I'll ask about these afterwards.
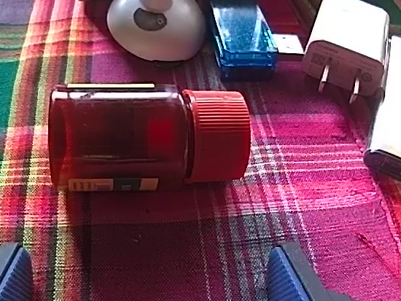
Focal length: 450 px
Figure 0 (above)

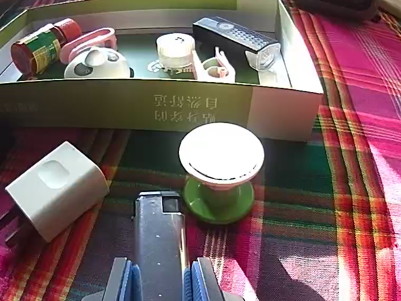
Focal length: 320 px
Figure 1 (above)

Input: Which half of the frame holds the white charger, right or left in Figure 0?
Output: Right.
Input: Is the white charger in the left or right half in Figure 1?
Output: Left.
